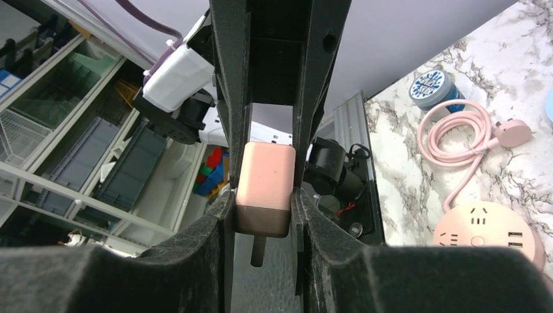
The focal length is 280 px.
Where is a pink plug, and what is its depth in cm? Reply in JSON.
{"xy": [514, 133], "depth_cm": 37.3}
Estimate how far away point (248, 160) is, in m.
0.137
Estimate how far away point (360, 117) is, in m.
0.691
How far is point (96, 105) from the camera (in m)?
2.246
